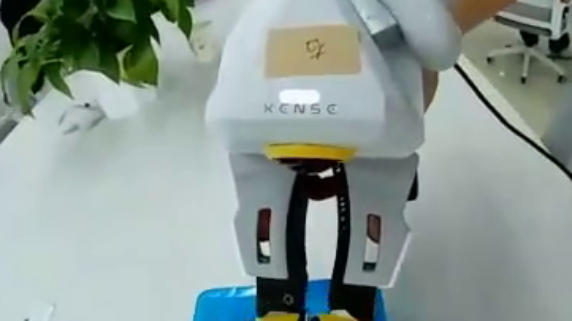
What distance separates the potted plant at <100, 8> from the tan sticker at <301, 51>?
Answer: 44 cm
